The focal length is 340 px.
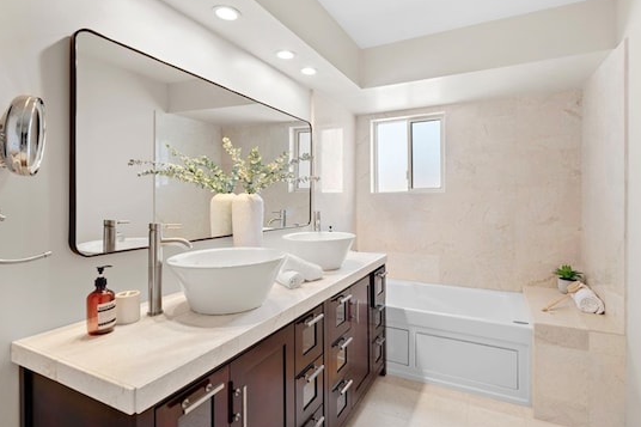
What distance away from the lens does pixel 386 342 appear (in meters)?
2.63

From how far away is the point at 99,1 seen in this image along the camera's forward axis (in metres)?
1.26

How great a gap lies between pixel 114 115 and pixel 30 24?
1.14 feet

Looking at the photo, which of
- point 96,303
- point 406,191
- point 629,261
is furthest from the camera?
point 406,191

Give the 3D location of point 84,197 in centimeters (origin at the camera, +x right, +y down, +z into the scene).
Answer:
(-83, -6, 124)

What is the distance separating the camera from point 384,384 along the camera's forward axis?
2500 mm

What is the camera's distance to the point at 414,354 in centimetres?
252

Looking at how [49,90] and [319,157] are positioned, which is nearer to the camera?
[49,90]

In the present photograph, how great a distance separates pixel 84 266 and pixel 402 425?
1884 millimetres

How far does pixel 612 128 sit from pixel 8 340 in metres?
2.96

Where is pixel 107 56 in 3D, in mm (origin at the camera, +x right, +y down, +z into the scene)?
(-794, -588, 1289)

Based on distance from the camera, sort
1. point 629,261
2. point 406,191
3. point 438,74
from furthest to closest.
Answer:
1. point 406,191
2. point 438,74
3. point 629,261

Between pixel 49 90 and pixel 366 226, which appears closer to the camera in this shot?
pixel 49 90

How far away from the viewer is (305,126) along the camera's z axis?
8.32 ft

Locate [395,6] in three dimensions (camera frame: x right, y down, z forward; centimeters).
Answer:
(48, -131, 207)

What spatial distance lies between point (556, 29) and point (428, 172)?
5.18ft

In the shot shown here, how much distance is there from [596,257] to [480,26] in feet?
5.91

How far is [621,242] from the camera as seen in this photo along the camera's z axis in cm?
183

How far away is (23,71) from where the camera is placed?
1.08 m

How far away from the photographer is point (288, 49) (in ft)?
6.51

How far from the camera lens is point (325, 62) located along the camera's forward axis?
2.17m

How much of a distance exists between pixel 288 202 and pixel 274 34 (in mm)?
1067
